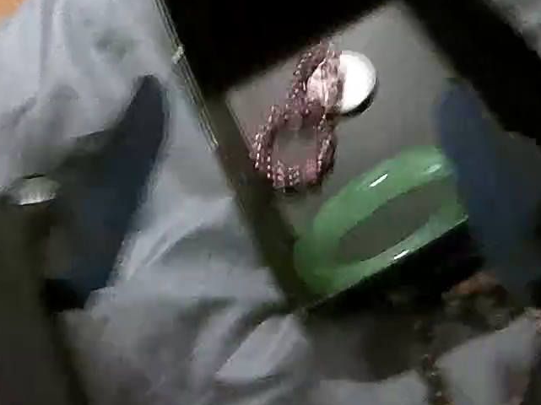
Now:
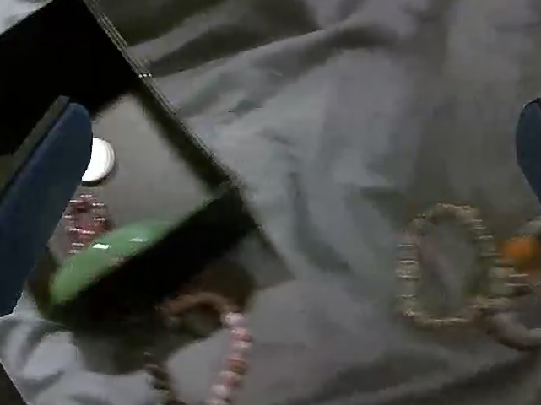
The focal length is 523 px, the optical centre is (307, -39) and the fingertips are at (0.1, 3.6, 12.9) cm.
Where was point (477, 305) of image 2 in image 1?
out of view
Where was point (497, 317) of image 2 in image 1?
out of view
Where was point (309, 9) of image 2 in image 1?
out of view
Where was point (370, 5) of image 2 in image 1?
out of view
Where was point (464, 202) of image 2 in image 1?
out of view
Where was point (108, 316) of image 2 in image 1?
[365, 296]
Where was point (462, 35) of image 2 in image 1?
out of view
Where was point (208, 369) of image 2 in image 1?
[503, 374]
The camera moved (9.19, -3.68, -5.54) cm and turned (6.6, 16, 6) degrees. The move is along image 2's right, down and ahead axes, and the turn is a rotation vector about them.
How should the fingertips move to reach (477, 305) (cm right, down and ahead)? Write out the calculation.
In image 1: out of view, so can't triangulate
Depth ≈ 18.2 cm
Right of the camera ≈ 7.4 cm
Down from the camera ≈ 14.9 cm
From the fingertips = (right, down, depth) - fingertips = (7.4, 14.9, 18.2) - (0.1, 3.6, 12.9) = (7.3, 11.3, 5.3) cm
Between the fingers? no
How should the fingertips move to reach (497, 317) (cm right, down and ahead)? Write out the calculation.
In image 1: out of view, so can't triangulate
Depth ≈ 17.4 cm
Right of the camera ≈ 8.1 cm
Down from the camera ≈ 15.2 cm
From the fingertips = (right, down, depth) - fingertips = (8.1, 15.2, 17.4) - (0.1, 3.6, 12.9) = (8.0, 11.6, 4.5) cm
Between the fingers? no
